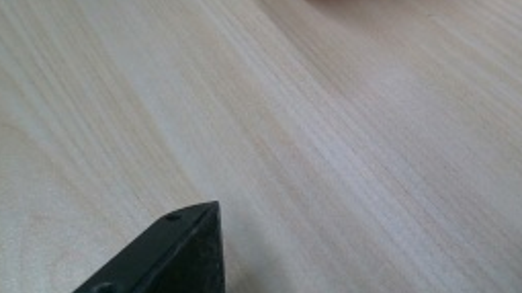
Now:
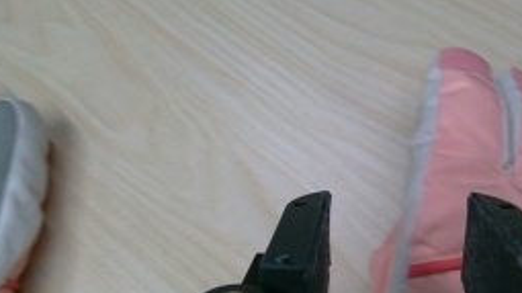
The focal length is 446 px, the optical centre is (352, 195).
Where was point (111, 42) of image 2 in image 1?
out of view
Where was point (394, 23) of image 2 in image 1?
out of view
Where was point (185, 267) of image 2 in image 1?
out of view
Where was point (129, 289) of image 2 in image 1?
[506, 130]
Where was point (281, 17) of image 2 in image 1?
out of view
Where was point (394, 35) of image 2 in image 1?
out of view
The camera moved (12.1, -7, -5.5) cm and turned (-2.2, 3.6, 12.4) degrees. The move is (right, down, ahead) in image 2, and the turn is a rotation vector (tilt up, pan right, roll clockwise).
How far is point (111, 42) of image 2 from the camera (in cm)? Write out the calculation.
Match in image 1: out of view, so can't triangulate
Depth by eye ~ 24.2 cm
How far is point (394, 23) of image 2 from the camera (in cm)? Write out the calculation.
Match in image 1: out of view, so can't triangulate
Depth by eye ~ 23.5 cm
